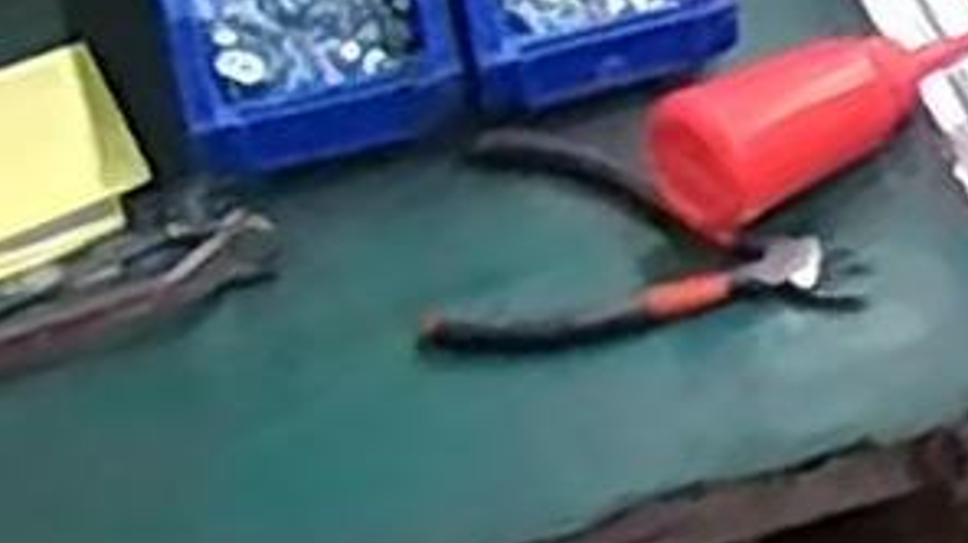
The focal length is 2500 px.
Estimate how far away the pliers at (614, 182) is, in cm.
88.6
